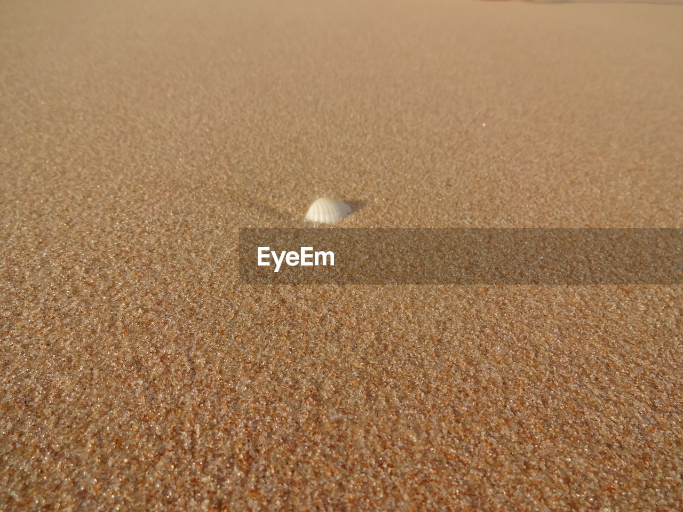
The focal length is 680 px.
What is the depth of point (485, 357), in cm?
22.8
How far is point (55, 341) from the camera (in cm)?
22.7
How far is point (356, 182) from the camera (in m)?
0.316
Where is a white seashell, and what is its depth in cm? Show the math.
Pixel: (327, 211)
Edges: (306, 214), (350, 209)
Size in pixels = √((350 − 306)² + (214 − 209)²) = 44 px
Physical size ≈ 1.9 cm
Distance = focal length × physical size / size in pixels = 680 × 1.9 / 44 = 29.4 cm
